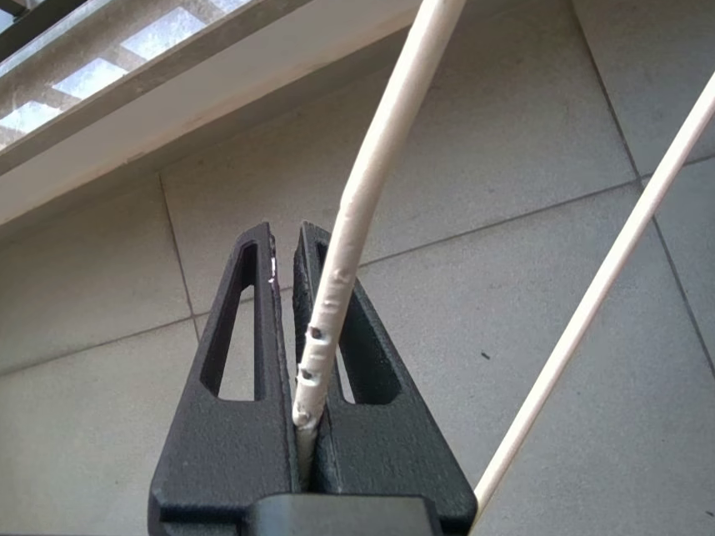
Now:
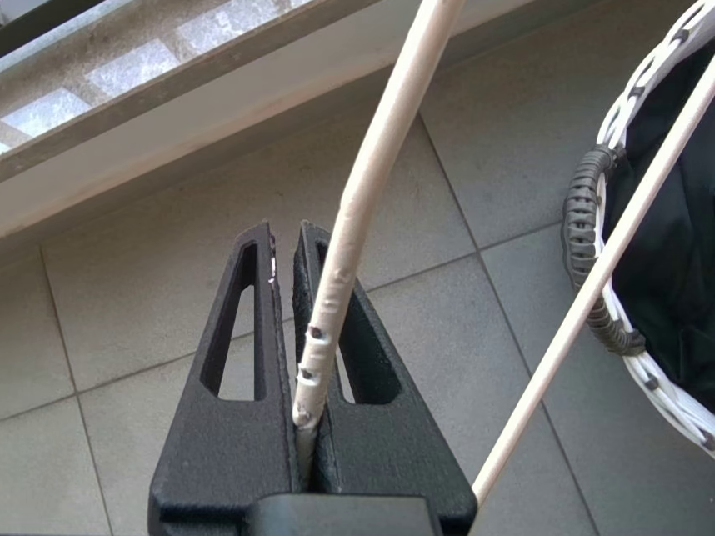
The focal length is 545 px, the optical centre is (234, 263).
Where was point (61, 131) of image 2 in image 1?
[178, 51]
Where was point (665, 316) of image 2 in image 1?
out of view
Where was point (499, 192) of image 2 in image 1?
[674, 109]
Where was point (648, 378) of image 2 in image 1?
out of view
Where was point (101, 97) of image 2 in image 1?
[218, 12]
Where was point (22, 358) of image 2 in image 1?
[143, 281]
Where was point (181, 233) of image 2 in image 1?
[297, 160]
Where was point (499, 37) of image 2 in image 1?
out of view
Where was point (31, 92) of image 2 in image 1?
[150, 12]
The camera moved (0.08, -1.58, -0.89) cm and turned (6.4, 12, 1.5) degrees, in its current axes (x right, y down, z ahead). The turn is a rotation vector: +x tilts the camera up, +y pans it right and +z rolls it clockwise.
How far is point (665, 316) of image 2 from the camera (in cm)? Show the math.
Same point in image 1: out of view, so can't triangulate
Estimated depth ≈ 38.4 cm
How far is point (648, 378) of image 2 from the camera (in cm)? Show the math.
Same point in image 1: out of view, so can't triangulate
Estimated depth ≈ 33.4 cm
